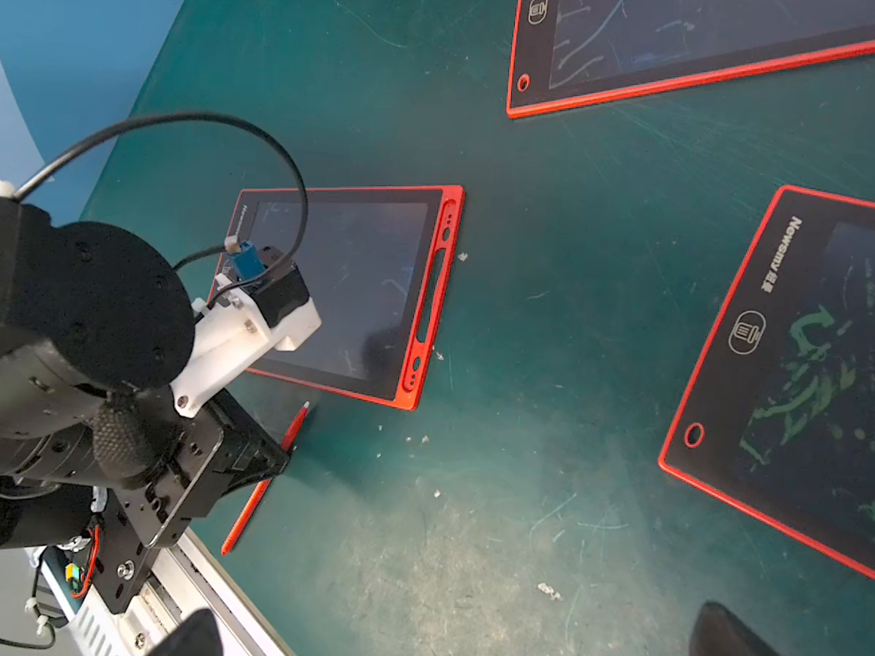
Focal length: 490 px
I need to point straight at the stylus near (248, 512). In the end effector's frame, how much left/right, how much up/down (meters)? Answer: 0.147 m to the left, then 0.158 m down
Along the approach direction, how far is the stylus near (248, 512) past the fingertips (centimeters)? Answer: Approximately 20.9 cm
